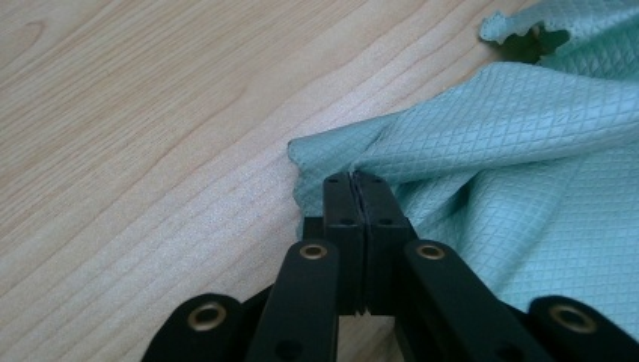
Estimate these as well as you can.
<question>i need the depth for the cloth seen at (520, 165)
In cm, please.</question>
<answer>about 9.6 cm</answer>
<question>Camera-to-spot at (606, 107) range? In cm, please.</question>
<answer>about 8.5 cm</answer>
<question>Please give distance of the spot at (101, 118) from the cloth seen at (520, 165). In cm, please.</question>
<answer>about 15.3 cm</answer>
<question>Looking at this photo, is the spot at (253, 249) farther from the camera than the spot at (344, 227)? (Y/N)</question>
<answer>Y</answer>
